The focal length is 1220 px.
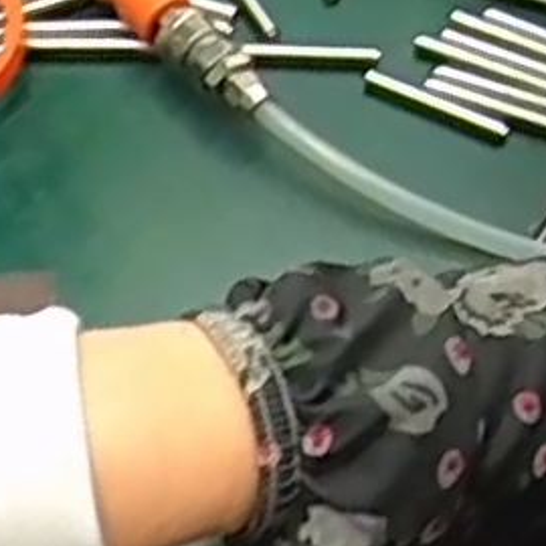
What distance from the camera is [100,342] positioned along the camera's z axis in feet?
0.912

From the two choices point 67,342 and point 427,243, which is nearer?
point 67,342

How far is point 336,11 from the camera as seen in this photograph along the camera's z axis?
49.3cm

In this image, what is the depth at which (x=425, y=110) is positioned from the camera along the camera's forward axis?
0.464 meters

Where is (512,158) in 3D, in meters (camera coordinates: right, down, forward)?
(0.091, -0.043, 0.457)

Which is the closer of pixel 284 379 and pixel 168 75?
pixel 284 379

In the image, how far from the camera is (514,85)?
467mm

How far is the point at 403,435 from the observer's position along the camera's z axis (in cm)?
26.6

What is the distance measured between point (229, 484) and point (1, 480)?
0.155 ft

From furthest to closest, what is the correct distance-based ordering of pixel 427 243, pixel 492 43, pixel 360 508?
pixel 492 43 → pixel 427 243 → pixel 360 508

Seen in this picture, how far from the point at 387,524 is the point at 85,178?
0.217 meters

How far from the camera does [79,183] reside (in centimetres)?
44.4

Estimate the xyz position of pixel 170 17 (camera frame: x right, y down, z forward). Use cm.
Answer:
(-3.8, -9.6, 45.7)

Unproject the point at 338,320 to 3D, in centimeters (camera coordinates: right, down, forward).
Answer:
(1.5, 1.1, 28.1)

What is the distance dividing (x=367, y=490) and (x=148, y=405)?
0.050 metres

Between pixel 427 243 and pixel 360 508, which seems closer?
pixel 360 508

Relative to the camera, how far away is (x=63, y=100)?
462mm

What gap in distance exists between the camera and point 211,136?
0.457m

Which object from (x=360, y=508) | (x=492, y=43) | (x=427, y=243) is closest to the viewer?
(x=360, y=508)

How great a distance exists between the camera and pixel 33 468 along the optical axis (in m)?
0.243

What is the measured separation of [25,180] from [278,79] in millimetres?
103

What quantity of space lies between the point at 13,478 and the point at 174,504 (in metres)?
0.035

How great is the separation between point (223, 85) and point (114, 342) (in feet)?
0.603
